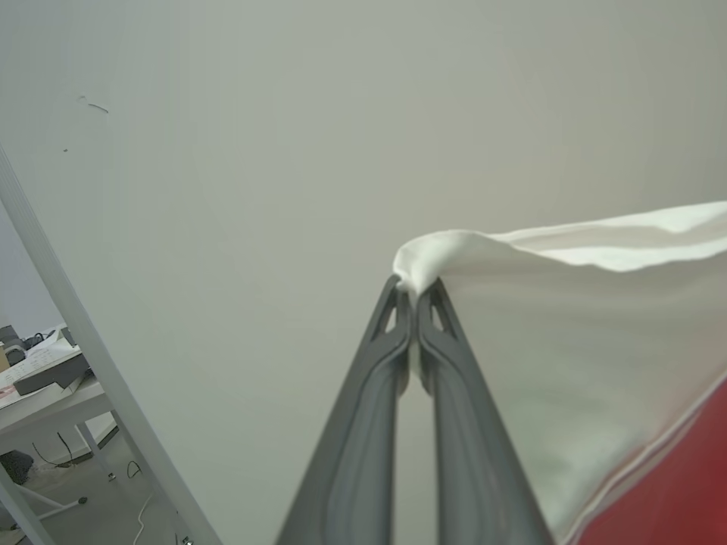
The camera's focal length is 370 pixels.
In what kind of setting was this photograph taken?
An indoor workspace
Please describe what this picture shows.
A grey two-fingered gripper holds the edge of a white and red piece of fabric in front of a pale panel, with a cluttered table visible in the background at the left.
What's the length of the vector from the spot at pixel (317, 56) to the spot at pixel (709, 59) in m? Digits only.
0.462
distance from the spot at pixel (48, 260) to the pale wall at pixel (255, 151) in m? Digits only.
0.253
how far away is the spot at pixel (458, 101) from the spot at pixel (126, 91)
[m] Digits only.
0.340
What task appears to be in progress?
Handling a piece of fabric
